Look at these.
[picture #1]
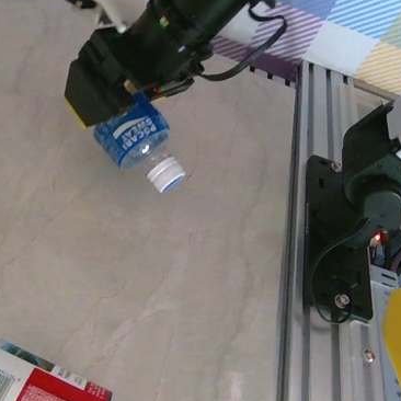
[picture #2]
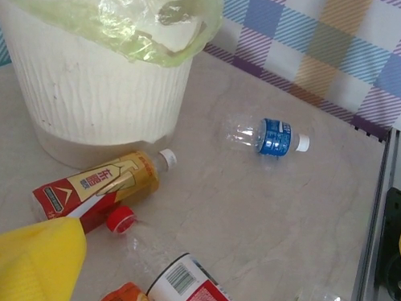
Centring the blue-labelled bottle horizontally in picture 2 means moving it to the left.
